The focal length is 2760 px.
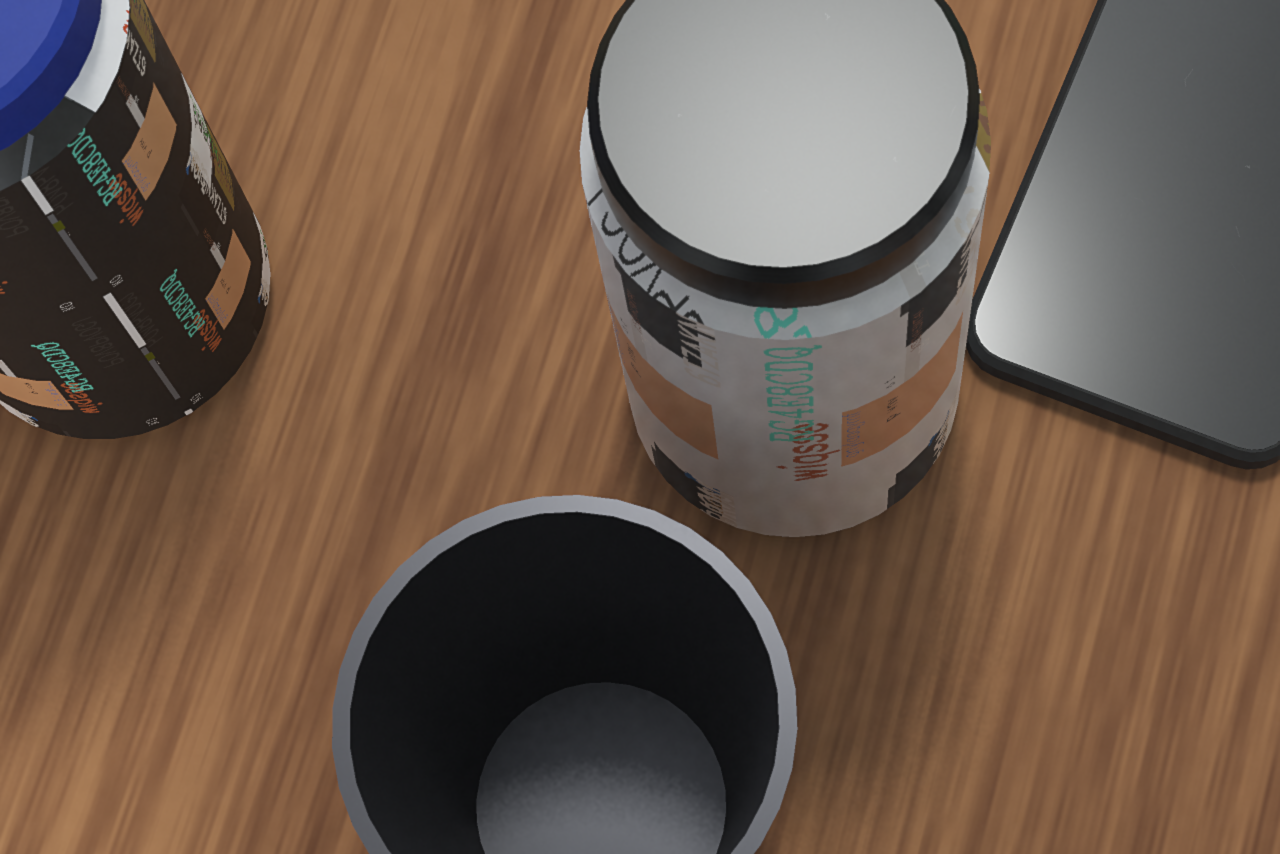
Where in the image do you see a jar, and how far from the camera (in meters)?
(788, 245), 0.426 meters

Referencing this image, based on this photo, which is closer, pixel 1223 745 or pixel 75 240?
pixel 75 240

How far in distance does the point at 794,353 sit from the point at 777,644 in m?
0.052

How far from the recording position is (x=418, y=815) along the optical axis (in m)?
0.497

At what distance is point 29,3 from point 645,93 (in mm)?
100

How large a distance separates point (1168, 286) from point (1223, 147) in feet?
0.109

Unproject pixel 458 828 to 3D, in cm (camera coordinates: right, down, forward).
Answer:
(-3.5, 7.6, 52.5)

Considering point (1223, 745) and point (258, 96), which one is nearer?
point (1223, 745)

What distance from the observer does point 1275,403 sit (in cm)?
55.2

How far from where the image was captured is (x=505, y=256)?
582 mm

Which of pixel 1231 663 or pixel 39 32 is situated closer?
pixel 39 32

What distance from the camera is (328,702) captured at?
55.4 centimetres

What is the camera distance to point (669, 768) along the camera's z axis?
541 mm

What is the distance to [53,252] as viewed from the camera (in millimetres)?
480

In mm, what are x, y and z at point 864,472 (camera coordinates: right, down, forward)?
(42, 9, 520)

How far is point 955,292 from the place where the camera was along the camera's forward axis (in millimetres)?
465

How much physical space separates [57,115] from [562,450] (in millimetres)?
151

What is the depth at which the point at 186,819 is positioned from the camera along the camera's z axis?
54.9cm
